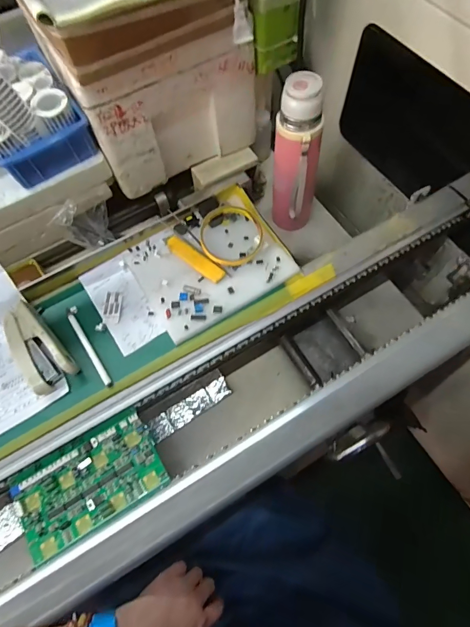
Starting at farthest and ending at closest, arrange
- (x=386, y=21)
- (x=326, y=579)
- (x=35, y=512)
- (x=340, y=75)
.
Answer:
(x=340, y=75) → (x=386, y=21) → (x=326, y=579) → (x=35, y=512)

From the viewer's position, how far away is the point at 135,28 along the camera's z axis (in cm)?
42.5

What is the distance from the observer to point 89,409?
431mm

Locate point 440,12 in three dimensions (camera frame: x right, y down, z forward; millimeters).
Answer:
(241, -353, 429)

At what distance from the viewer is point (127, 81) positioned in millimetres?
463

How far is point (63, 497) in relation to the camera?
399mm

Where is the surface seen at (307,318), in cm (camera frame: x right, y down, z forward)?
(11.0, 0.7, 55.4)

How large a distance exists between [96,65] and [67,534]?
524 mm

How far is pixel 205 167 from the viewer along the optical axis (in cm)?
64.1

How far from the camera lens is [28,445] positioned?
41.8 centimetres

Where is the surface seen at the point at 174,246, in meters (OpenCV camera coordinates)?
(-0.083, -0.092, 0.501)

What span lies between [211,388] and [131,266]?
0.21 meters

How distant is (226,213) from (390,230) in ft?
0.75

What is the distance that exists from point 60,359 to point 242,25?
1.506 ft

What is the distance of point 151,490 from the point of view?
39.6cm

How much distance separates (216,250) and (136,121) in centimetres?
21.4

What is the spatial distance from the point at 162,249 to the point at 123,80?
8.44 inches

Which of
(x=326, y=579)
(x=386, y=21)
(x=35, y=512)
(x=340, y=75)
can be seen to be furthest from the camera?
(x=340, y=75)

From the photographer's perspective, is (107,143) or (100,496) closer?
(100,496)

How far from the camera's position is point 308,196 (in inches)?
22.78

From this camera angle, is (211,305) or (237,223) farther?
(237,223)

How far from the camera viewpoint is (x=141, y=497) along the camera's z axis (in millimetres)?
397
